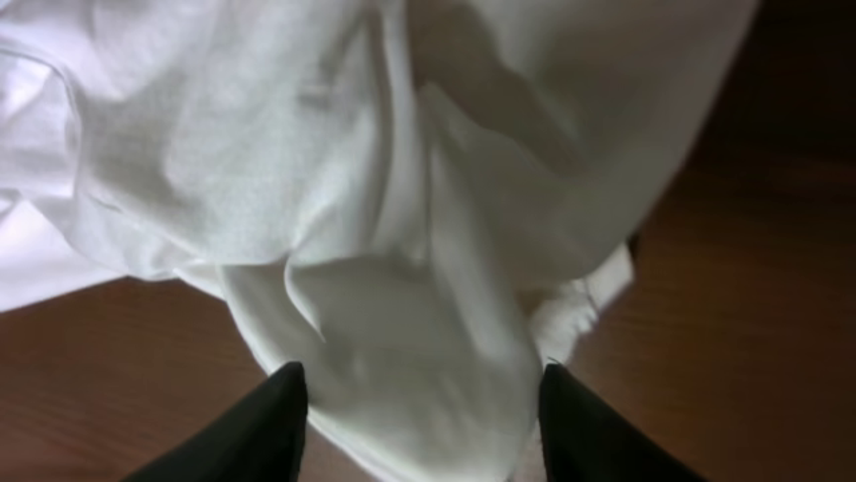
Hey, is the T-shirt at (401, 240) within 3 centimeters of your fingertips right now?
no
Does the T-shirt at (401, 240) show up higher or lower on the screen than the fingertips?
higher
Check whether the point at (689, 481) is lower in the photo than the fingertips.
yes
